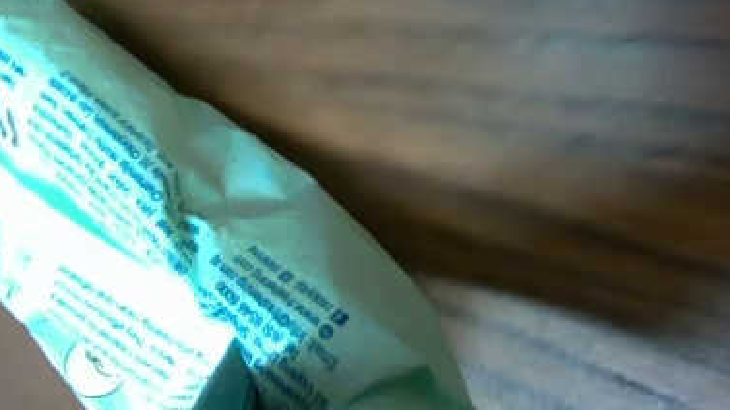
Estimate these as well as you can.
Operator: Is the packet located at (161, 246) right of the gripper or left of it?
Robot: Relative to the end effector, the packet located at (161, 246) falls on the left.
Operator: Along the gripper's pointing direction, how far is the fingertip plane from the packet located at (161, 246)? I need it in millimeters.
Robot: Along the gripper's pointing direction, the packet located at (161, 246) lies ahead of the fingertips by 6mm.
